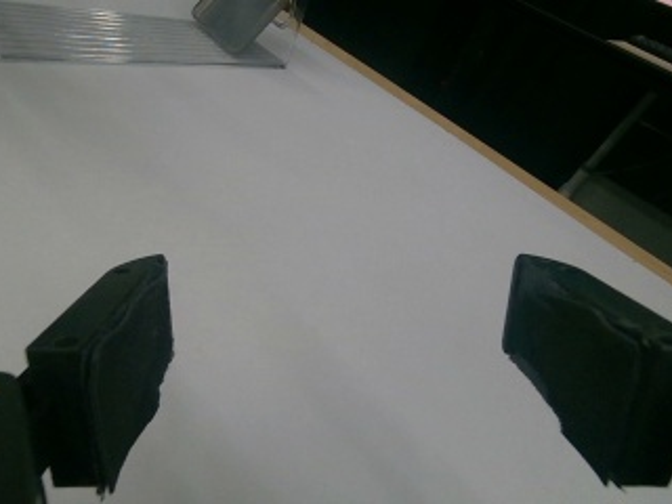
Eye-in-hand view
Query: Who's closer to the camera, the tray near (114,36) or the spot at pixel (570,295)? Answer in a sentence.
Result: Of the tray near (114,36) and the spot at pixel (570,295), the lower depth value goes to the spot at pixel (570,295).
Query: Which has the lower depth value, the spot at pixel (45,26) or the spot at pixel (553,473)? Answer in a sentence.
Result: Looking at the spot at pixel (45,26) and the spot at pixel (553,473), the camera sits closer to the spot at pixel (553,473).
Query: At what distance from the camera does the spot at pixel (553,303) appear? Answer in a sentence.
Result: Relative to the camera, the spot at pixel (553,303) sits at a depth of 8.2 cm.
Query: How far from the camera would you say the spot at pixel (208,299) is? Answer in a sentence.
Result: The spot at pixel (208,299) is at a depth of 19.5 cm.
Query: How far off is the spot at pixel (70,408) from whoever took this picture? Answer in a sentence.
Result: In this image, the depth of the spot at pixel (70,408) is roughly 6.1 cm.
